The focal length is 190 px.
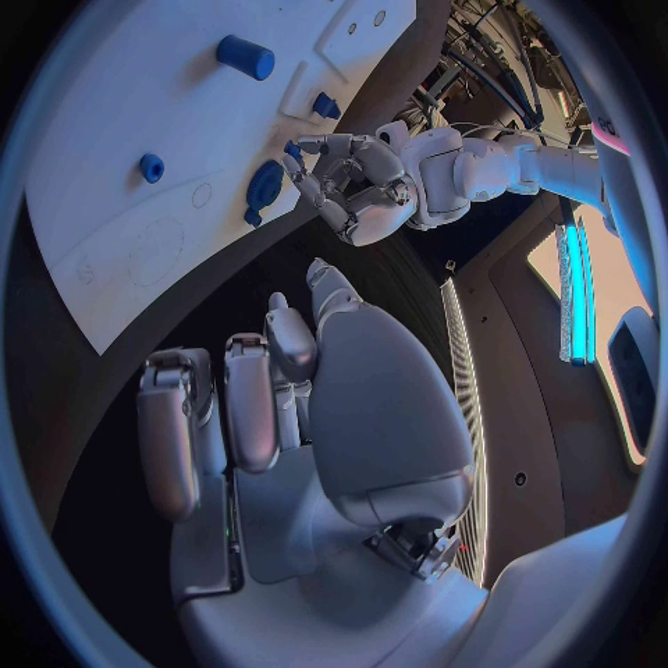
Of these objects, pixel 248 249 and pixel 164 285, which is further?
pixel 248 249

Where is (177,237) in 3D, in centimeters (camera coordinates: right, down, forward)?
(-15.4, -7.8, 14.5)

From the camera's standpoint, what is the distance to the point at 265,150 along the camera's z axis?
173 millimetres

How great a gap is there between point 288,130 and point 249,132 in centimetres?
6.7

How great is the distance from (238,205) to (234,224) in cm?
3.0

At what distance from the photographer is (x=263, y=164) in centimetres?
19.2

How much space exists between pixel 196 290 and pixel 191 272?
4.7 cm

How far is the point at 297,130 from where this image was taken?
0.189m

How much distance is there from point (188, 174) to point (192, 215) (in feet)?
0.144

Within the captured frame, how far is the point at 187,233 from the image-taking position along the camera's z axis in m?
0.155

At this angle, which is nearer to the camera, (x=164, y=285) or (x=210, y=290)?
(x=164, y=285)

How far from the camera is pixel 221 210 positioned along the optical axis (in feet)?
0.611

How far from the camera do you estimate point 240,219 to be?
9.17 inches

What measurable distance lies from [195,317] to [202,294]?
37 millimetres

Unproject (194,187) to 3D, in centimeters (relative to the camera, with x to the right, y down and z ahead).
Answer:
(-12.2, -10.6, 12.5)

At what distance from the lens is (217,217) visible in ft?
0.614

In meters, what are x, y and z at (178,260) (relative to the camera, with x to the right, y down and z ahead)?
(-0.171, -0.066, 0.168)

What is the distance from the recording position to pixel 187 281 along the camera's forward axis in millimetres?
226

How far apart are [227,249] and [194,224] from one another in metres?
0.123

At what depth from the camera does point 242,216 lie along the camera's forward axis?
236 mm
